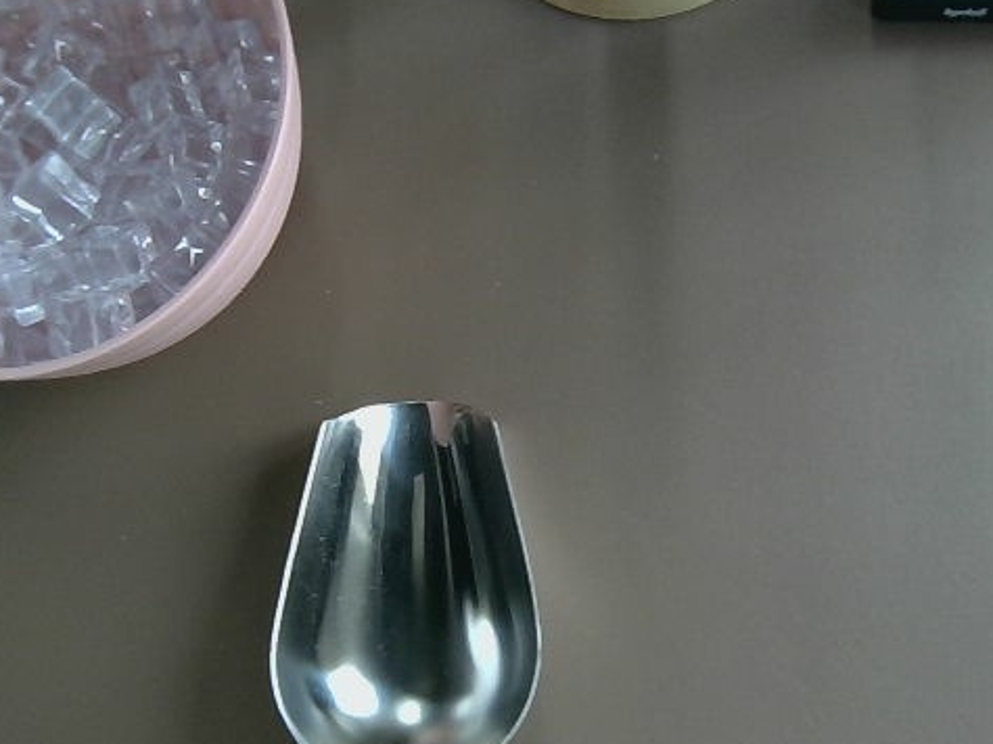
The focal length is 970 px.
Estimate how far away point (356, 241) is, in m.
0.41
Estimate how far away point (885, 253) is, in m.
0.38
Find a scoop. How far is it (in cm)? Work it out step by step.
Location: (408, 630)
Endpoints: (272, 671), (538, 671)
Apparent span = 538 − 272 = 266 px
True span ≈ 9.4 cm
Depth = focal length × true span ÷ apparent span = 970 × 9.4 ÷ 266 = 34.3 cm
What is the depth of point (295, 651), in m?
0.35
